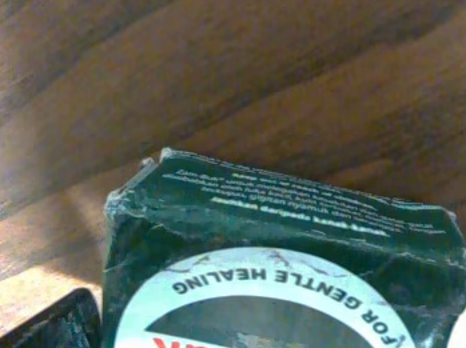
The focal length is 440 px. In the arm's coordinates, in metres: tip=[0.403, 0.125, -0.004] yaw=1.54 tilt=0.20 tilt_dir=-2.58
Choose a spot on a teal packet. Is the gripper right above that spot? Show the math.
Teal packet: pixel (291, 283)
Where the gripper would land: (284, 318)
Gap right in the picture ≈ 0.003 m
Gap up in the picture ≈ 0.020 m
Picture right, in the arm's axes = (cos(yaw), sin(yaw)) = (cos(1.54), sin(1.54)) = (0.031, 1.000)
Picture up, in the arm's axes = (-sin(yaw), cos(yaw)) = (-1.000, 0.031)
Move = gap right × picture right + gap up × picture up = 0.003 × (0.031, 1.000) + 0.020 × (-1.000, 0.031) = (-0.020, 0.004) m
Target = tip + move = (0.403, 0.125) + (-0.020, 0.004) = (0.383, 0.129) m
Distance to move = √((-0.020)² + 0.004²) = 0.02040 m
Lined up (within 0.02 m)? 0.02040 ≥ 0.02, so no
